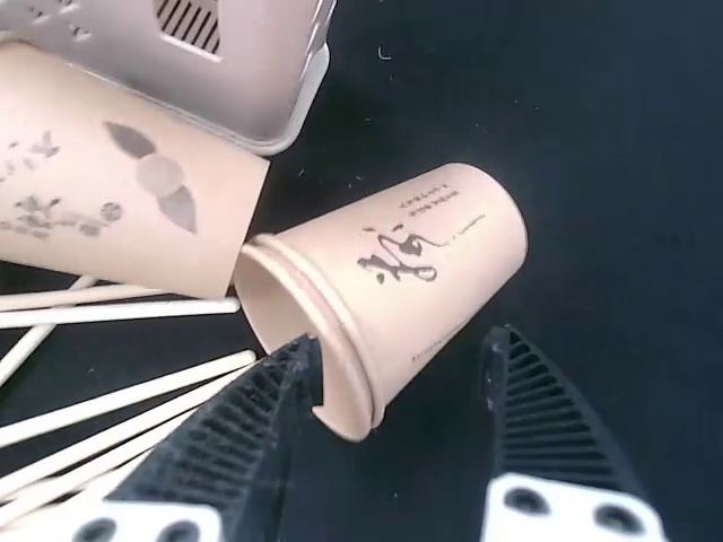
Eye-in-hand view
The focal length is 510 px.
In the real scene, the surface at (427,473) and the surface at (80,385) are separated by fourteen centimetres, point to point.
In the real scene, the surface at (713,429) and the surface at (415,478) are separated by fifteen centimetres, point to point.
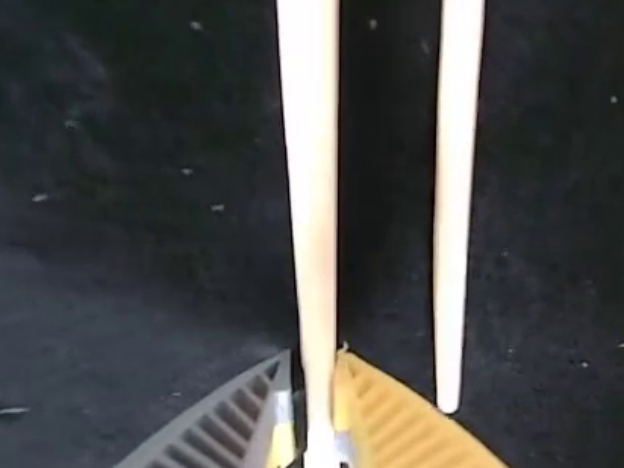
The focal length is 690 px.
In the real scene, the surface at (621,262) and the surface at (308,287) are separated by six centimetres, point to point.
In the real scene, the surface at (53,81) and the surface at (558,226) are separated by nine centimetres, point to point.
